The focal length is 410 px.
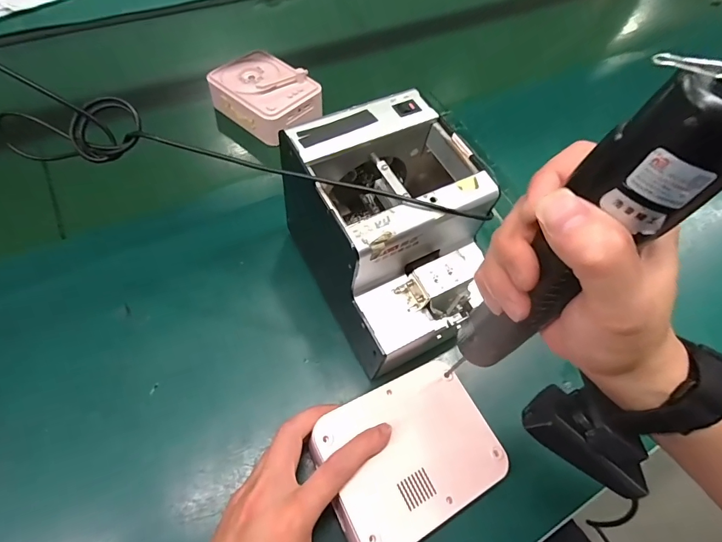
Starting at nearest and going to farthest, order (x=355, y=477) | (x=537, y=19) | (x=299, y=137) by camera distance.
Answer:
1. (x=355, y=477)
2. (x=299, y=137)
3. (x=537, y=19)

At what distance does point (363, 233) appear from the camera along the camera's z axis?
0.272 meters

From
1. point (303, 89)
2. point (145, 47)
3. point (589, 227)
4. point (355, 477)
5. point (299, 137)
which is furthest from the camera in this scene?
point (145, 47)

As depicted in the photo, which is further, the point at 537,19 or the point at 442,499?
the point at 537,19

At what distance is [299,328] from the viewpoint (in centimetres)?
38.5

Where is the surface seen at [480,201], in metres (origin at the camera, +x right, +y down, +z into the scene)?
(0.085, -0.050, 0.291)

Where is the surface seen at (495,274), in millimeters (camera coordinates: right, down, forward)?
(70, 2, 213)

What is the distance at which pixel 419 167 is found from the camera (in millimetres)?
388

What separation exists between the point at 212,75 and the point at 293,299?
0.322 metres

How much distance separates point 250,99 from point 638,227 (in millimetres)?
459

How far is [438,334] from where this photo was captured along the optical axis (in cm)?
33.3

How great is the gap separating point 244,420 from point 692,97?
35.5 centimetres

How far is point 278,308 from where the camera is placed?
39.3 cm

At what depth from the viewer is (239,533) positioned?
249 mm

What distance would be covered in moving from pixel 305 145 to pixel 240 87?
0.853 feet

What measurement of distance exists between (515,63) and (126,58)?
727mm

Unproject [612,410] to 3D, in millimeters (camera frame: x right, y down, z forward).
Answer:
(140, 78, 227)

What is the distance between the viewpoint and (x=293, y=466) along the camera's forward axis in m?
0.279

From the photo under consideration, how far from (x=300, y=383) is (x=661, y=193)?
12.08 inches

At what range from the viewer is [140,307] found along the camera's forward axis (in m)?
0.387

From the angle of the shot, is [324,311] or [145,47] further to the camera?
[145,47]

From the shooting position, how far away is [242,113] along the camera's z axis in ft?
1.668

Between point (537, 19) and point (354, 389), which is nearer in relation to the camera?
point (354, 389)
